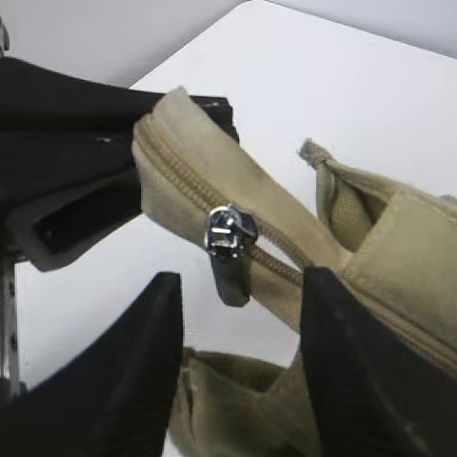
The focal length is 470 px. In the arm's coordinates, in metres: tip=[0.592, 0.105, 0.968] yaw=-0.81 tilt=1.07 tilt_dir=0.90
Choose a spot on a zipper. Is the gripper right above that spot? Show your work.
Zipper: at (178, 176)
Going straight down, the gripper lands at: (325, 442)
Gap right in the picture ≈ -0.013 m
Gap up in the picture ≈ 0.032 m
Picture right, in the arm's axes = (cos(yaw), sin(yaw)) = (cos(-0.81), sin(-0.81)) = (0.689, -0.724)
Picture up, in the arm's axes = (-sin(yaw), cos(yaw)) = (0.724, 0.689)
Move = gap right × picture right + gap up × picture up = -0.013 × (0.689, -0.724) + 0.032 × (0.724, 0.689) = (0.014, 0.031) m
Goal = tip + move = (0.592, 0.105) + (0.014, 0.031) = (0.606, 0.136) m
Distance to move = √(0.014² + 0.031²) = 0.034 m
Lined up (within 0.02 m)? 0.034 ≥ 0.02, so no
